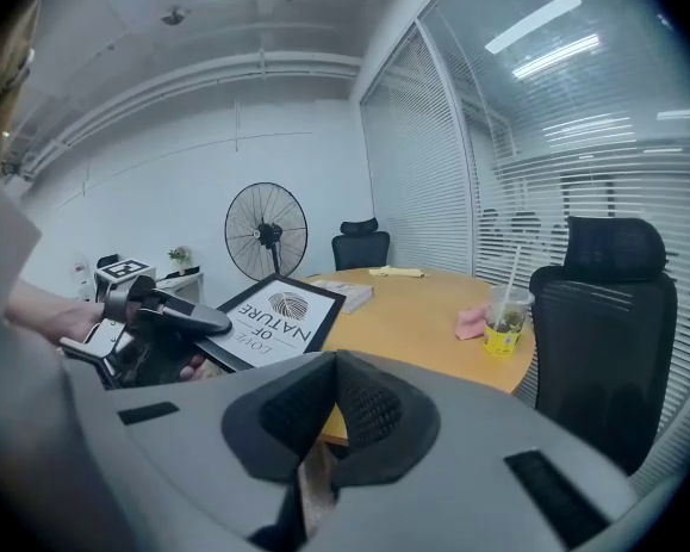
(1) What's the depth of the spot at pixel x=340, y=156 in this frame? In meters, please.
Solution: ~1.737 m
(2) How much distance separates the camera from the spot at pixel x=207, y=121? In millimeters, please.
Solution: ~1284 mm
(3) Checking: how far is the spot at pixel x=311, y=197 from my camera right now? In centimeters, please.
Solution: ~176.9 cm
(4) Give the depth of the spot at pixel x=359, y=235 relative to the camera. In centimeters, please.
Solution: ~157.8 cm
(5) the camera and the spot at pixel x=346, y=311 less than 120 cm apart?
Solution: Yes
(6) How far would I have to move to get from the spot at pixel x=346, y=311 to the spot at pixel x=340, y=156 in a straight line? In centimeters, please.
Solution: ~184.3 cm
